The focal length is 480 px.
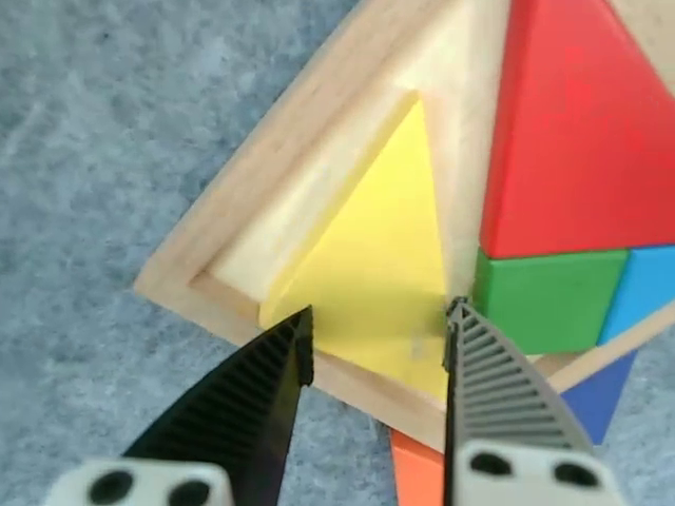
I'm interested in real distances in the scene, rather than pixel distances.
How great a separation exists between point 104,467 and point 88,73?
2.87 inches

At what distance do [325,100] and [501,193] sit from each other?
1.75 inches

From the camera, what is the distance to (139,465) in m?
0.075

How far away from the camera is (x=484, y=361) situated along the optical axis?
101 millimetres

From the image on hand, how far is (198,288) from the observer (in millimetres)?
118

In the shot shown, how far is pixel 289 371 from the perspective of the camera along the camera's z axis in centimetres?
11.0

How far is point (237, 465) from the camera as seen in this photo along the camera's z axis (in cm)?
8.1

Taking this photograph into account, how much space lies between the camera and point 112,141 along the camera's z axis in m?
0.102

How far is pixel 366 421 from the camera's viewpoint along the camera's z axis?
0.164 m

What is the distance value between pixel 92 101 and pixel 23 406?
0.102 meters

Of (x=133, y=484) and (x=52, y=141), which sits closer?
(x=133, y=484)

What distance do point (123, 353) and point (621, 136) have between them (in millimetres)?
137

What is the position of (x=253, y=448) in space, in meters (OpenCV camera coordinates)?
(-0.015, 0.035, 0.085)

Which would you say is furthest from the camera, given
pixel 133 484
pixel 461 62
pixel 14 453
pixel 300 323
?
pixel 14 453

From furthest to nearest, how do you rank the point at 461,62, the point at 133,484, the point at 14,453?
the point at 14,453 → the point at 461,62 → the point at 133,484

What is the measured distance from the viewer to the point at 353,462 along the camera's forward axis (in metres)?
0.177

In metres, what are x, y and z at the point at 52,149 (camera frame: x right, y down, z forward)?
(-0.061, -0.022, 0.102)

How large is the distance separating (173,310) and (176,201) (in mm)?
28

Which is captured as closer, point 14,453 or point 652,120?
point 652,120

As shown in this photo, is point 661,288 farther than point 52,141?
Yes

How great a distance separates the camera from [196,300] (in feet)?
0.389

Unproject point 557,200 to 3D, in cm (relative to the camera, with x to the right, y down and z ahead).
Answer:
(5.0, -1.2, 10.9)

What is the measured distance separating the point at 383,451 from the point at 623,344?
0.088m
